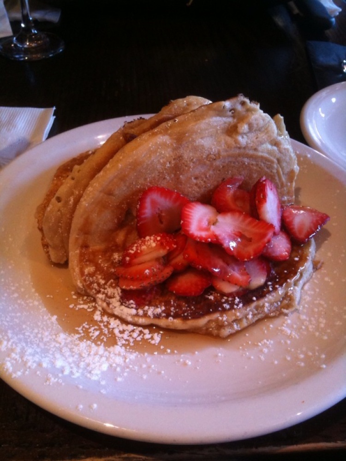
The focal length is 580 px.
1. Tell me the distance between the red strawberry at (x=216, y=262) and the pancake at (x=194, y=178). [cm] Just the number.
6.3
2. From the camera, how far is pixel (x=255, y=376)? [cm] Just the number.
33.1
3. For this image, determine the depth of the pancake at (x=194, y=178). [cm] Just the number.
39.2
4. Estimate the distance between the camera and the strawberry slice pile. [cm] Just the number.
36.5
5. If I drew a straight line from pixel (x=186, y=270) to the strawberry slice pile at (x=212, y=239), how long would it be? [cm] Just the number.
2.7
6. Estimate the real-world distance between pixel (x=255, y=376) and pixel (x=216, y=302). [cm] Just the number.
5.4
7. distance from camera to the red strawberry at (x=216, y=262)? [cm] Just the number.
36.4
